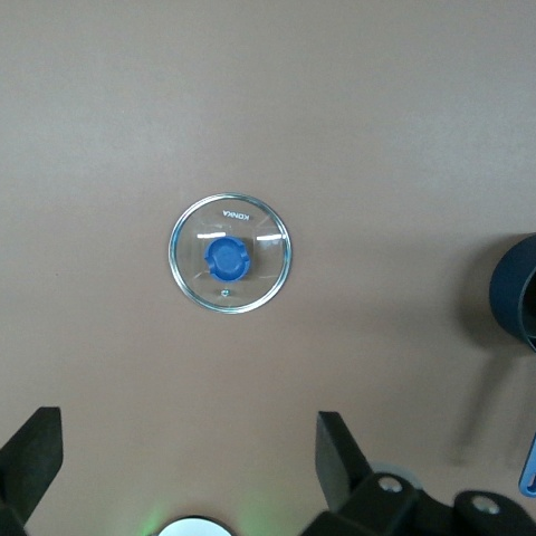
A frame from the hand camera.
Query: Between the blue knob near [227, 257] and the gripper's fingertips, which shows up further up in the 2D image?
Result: The blue knob near [227, 257].
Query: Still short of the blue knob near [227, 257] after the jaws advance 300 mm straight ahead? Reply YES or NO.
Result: YES.
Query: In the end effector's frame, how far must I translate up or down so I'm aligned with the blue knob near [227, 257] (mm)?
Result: Up 47 mm.
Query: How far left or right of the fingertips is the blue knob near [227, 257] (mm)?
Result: Right 23 mm.
